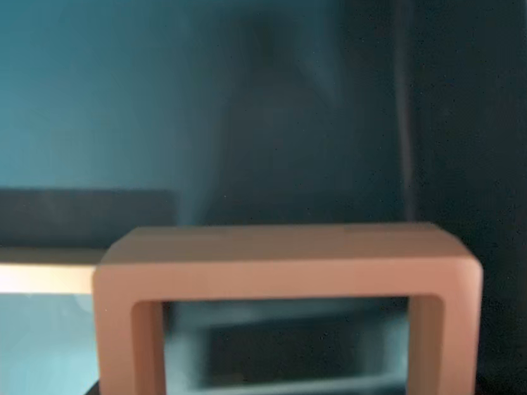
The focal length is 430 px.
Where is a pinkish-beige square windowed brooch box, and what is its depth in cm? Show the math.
Location: (160, 265)
Edges: (100, 383), (473, 383)
Apparent span = 473 - 100 = 373 px
Physical span ~ 6.8 cm
Distance = focal length * physical span / apparent span = 430 * 6.8 / 373 = 7.8 cm
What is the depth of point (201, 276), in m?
0.074
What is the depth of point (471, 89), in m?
0.095
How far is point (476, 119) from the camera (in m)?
0.094
